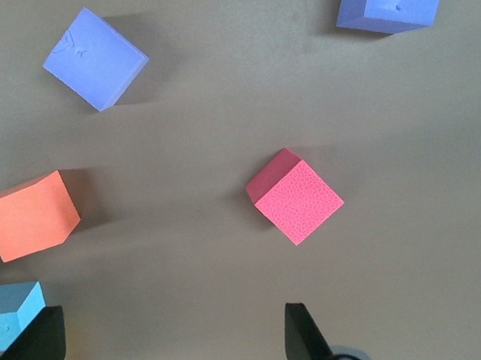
[request] If a wipe transition reveals the image starting from the left edge, is the gripper revealed after or before the red block at x=286, y=192?
[reply] before
[request] Switching this landscape shot to portrait by rotating it 90 degrees to the right, is the light blue block at x=5, y=309 below or above the red block at x=286, y=192?
[reply] above
[request] To centre the orange block at x=33, y=216 in view, should the wrist camera pan left or right?
[reply] left
[request] Swiping the orange block at x=33, y=216 away from the gripper: left or right, from the camera's view?
[reply] left
[request] Relative to the light blue block at x=5, y=309, does the gripper go toward or away from it when sliding slightly left in the camera's view?
[reply] toward
